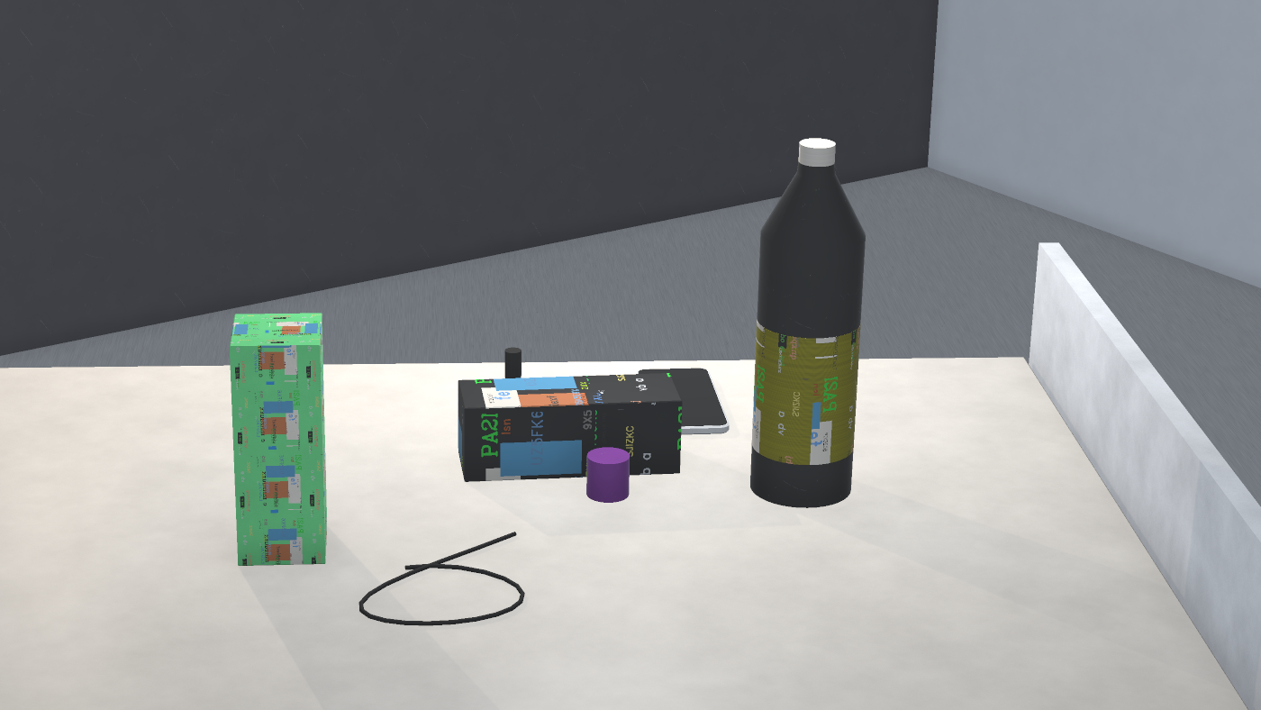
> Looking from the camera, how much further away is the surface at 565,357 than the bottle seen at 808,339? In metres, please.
2.53 meters
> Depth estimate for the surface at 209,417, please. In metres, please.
2.30 meters
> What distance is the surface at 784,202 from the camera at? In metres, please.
2.07 meters
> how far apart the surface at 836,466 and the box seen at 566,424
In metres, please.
0.24 meters
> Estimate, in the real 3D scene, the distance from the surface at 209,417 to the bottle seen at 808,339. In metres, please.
0.58 meters
